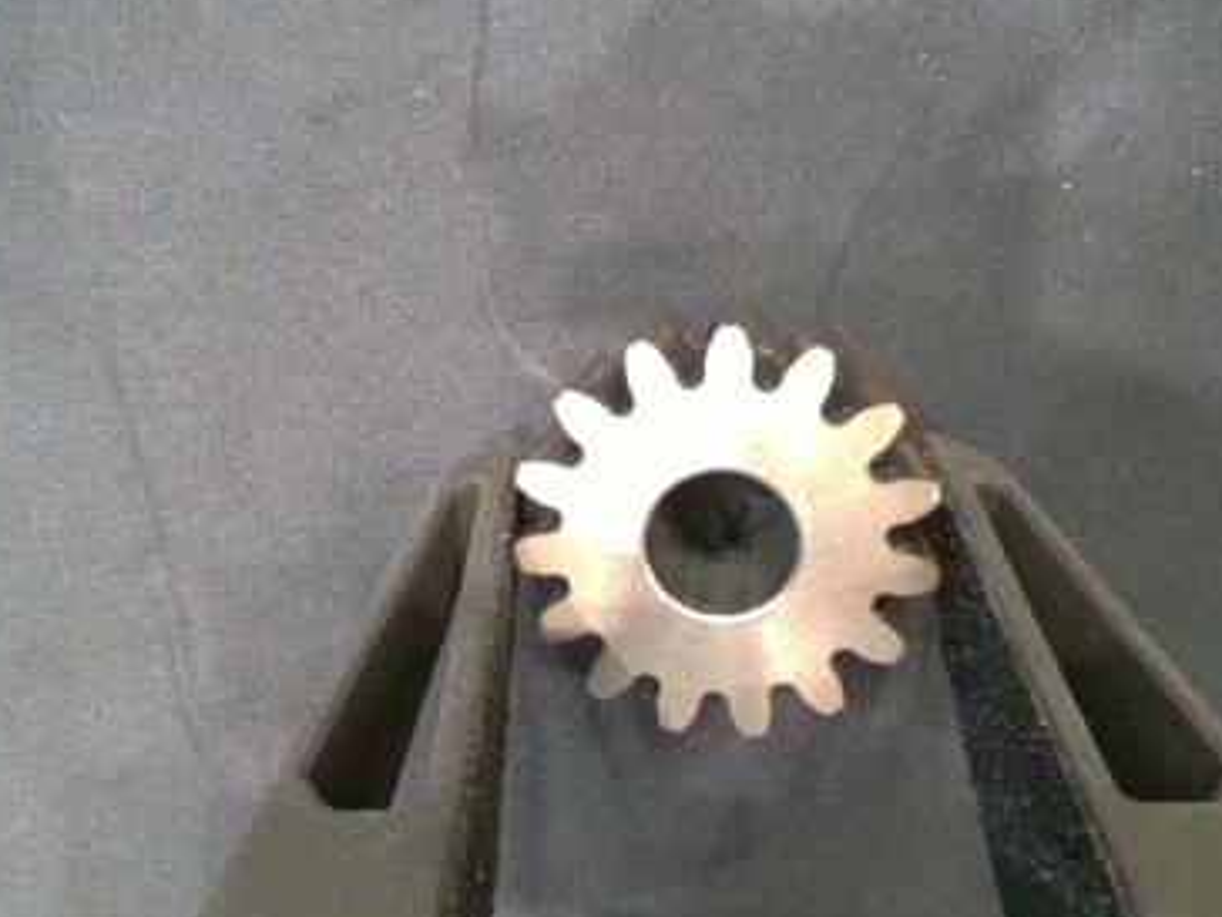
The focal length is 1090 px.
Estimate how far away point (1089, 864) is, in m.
0.074
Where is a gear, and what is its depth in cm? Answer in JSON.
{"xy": [716, 461], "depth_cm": 10.9}
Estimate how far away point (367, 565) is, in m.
0.139
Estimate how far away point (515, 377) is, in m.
0.128
